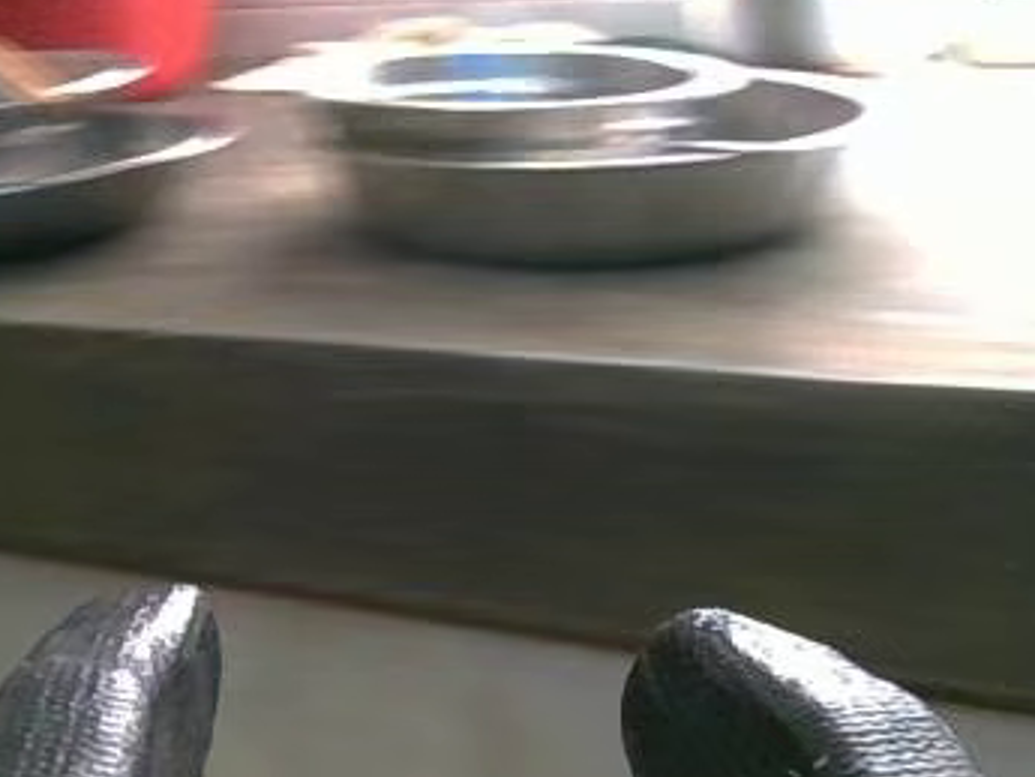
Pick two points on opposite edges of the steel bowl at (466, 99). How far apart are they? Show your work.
Physical span ≈ 12.5 cm
Edge pixels: (310, 99), (718, 99)
Span in the image = 718 - 310 = 408 px
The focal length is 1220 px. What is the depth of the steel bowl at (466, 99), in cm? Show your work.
Distance = focal length · physical span / span in the image = 1220 · 12.5 / 408 = 37.4 cm
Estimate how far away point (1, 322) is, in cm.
34.3
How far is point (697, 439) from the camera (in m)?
0.284
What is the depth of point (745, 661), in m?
0.084
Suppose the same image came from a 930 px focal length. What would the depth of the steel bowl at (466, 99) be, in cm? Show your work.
Distance = focal length · physical span / span in the image = 930 · 12.5 / 408 = 28.5 cm
